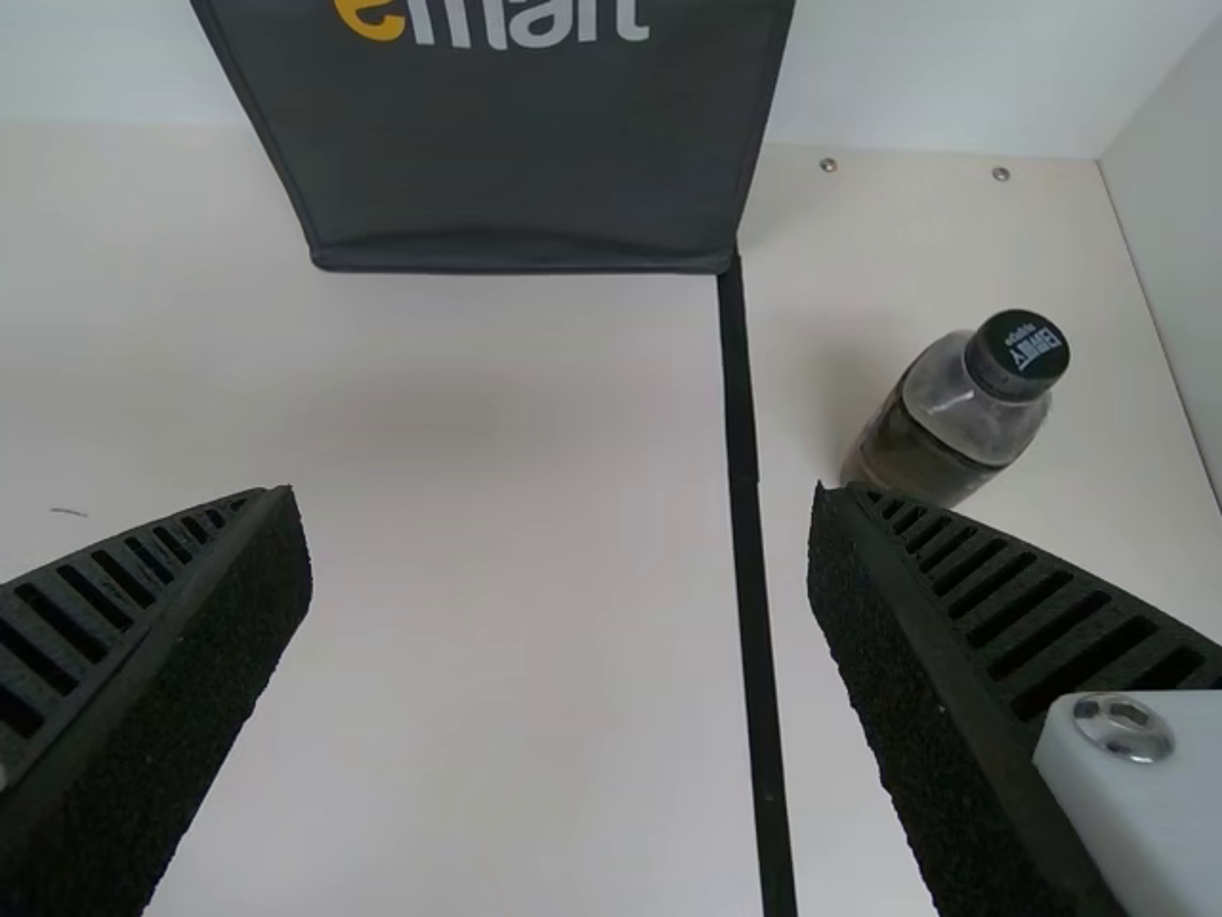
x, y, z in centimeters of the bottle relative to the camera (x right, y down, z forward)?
[16.4, -2.2, 34.6]
